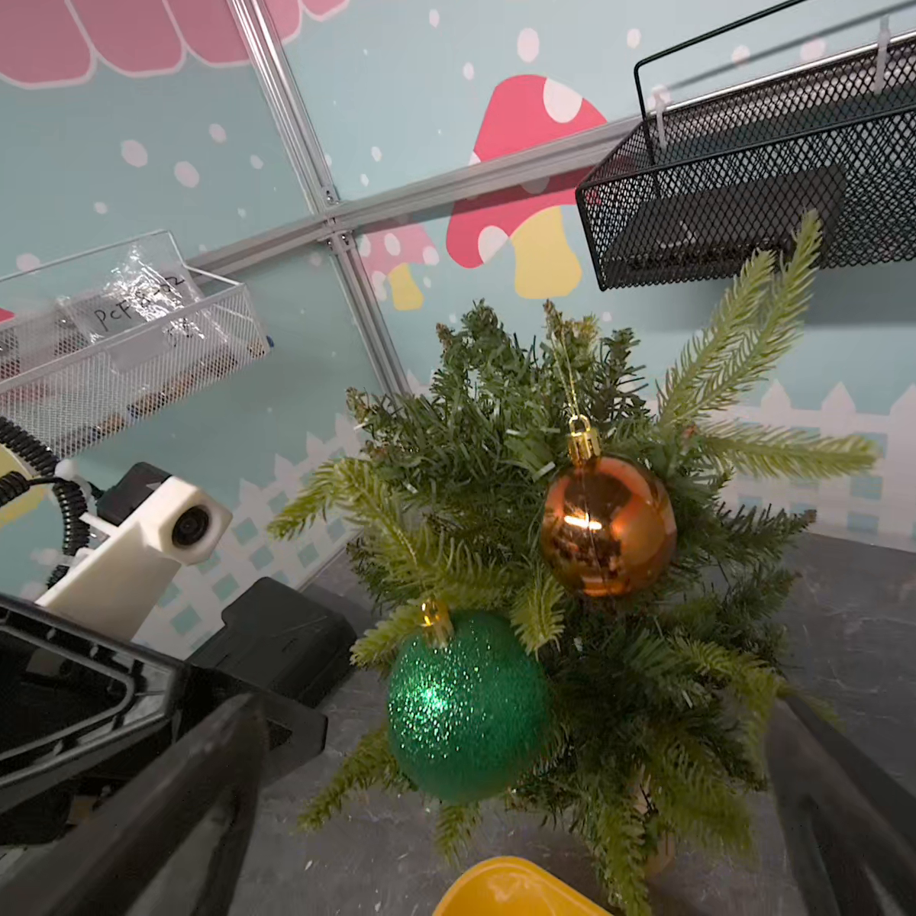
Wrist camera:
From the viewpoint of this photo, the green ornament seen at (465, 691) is 0.167 m away.
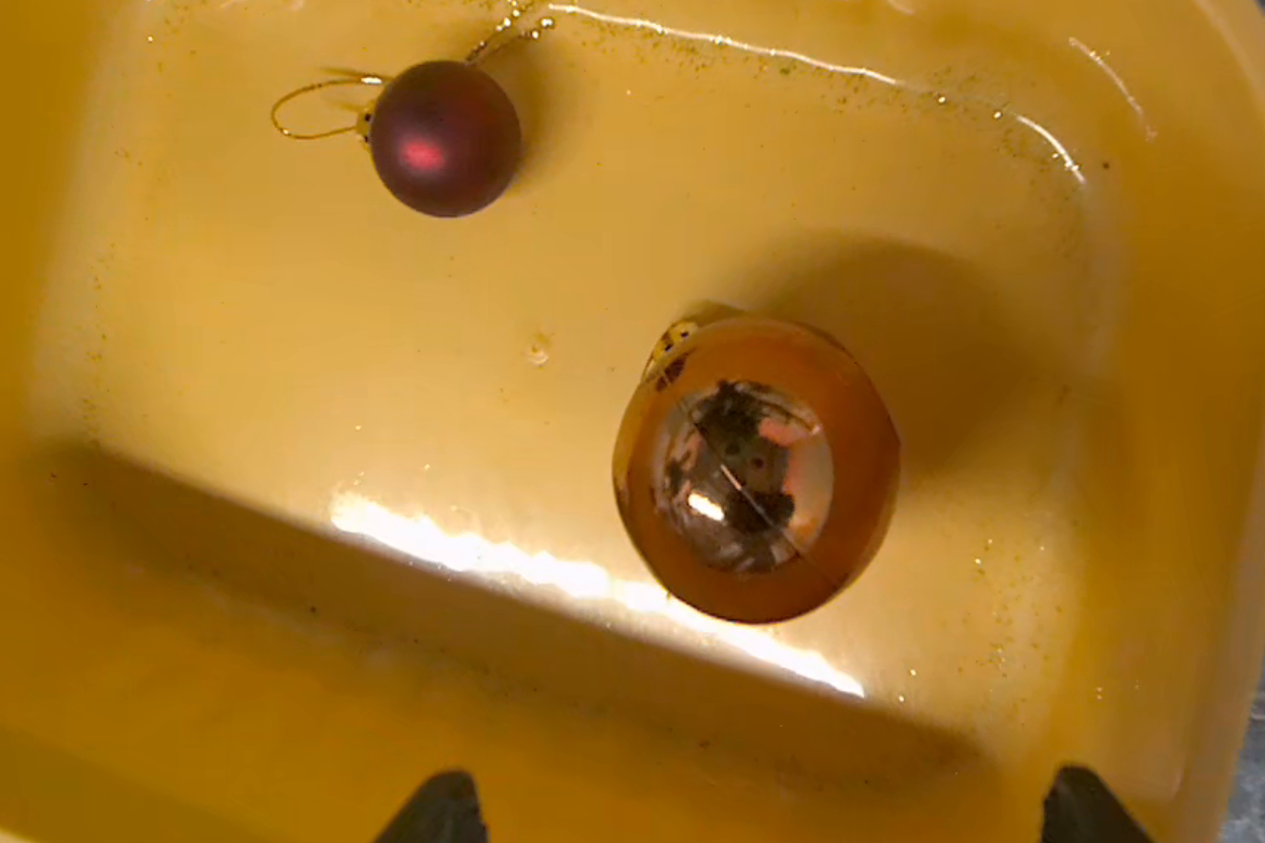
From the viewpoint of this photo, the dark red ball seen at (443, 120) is 0.183 m away.
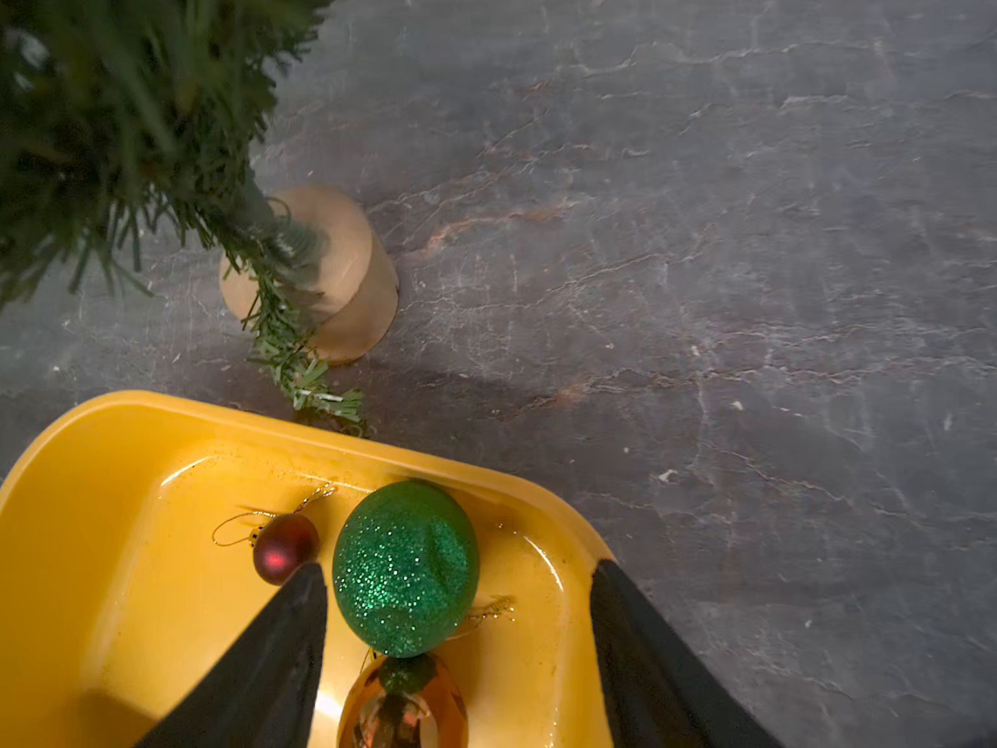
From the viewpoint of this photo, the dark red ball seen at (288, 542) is 0.188 m away.
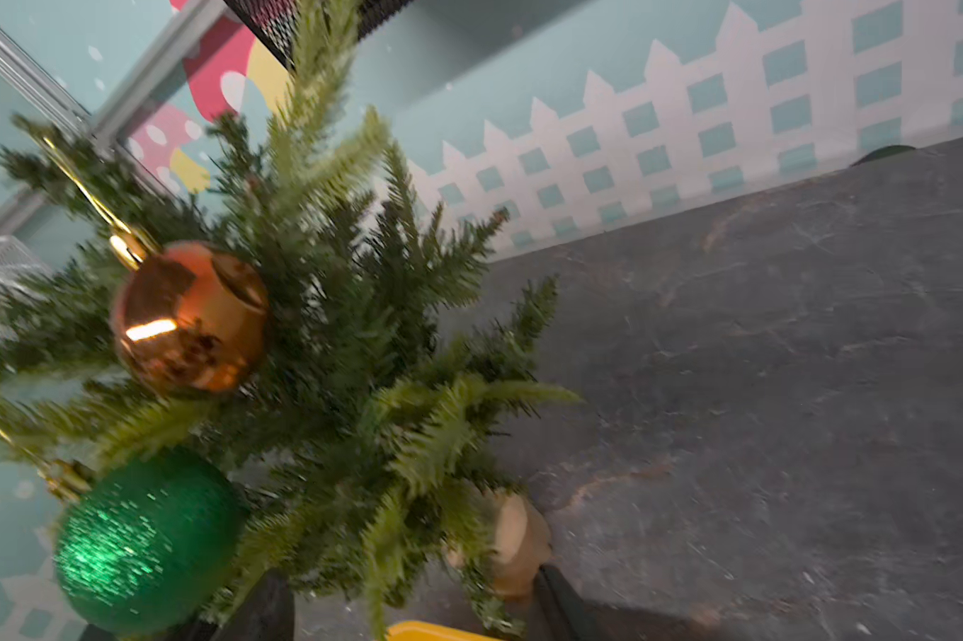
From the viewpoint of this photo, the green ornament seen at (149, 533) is 0.152 m away.
